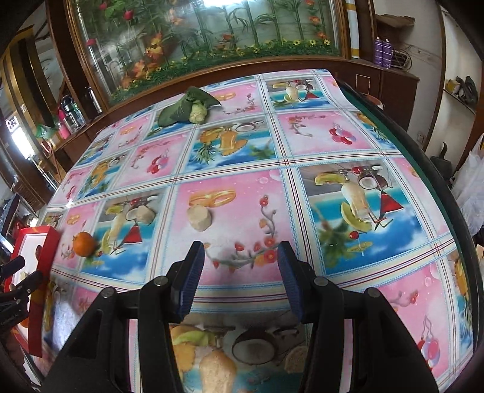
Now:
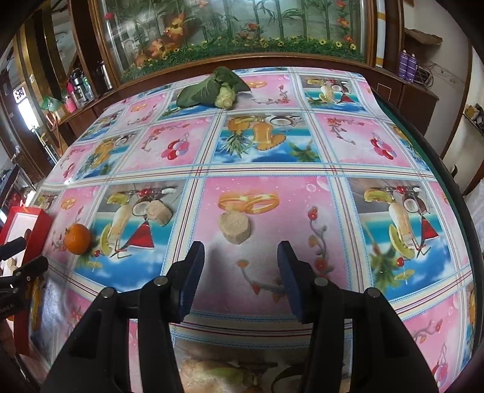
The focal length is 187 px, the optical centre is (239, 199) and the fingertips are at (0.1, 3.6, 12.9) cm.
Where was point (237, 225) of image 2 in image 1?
[198, 215]
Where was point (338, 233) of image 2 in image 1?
[287, 215]
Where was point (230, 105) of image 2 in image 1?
[201, 120]
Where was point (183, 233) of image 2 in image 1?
[163, 228]
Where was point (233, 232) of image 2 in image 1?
[195, 221]
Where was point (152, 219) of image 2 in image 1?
[140, 221]
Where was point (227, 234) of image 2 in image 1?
[192, 223]
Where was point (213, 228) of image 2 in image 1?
[184, 221]
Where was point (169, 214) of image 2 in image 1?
[152, 215]
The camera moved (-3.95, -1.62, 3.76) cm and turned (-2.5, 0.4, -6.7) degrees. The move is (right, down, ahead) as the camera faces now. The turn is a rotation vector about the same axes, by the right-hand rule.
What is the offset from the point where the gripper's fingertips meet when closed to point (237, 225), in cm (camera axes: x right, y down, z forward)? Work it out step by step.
In image 1: (198, 215)
Lens distortion: small
Without the rotation = (198, 215) rotated by (2.5, -0.4, 6.7) degrees = (196, 202)
Parallax in x = 196 - 237 = -41 px
Pixels from centre = 196 - 239 = -43 px
Depth = (focal length × move right - pixels from centre × move ahead) / parallax = (187 × (-3.95) - (-43) × 3.76) / (-41) = (-738.65 - (-161.68)) / (-41) = -576.97 / (-41) = 14.1 cm
Right of the camera = (x - centre x) × depth / focal length = (237 - 239) × 14.1 / 187 = -0.2 cm
Down from the camera = (y - centre y) × depth / focal length = (225 - 199) × 14.1 / 187 = 2.0 cm
Offset = (right, down, depth) - fingertips = (-0.2, 2.0, 14.1) - (0.1, 3.6, 12.9) = (-0.3, -1.6, 1.2) cm
Would closing now pinch that exact spot? no
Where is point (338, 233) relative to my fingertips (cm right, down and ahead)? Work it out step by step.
In image 1: (287, 215)
Lens distortion: too large to triangulate
Depth by eye ≈ 13.7 cm
Right of the camera ≈ 8.2 cm
Down from the camera ≈ 2.8 cm
Offset = (right, down, depth) - fingertips = (8.2, 2.8, 13.7) - (0.1, 3.6, 12.9) = (8.1, -0.8, 0.8) cm
Would closing now pinch that exact spot? no
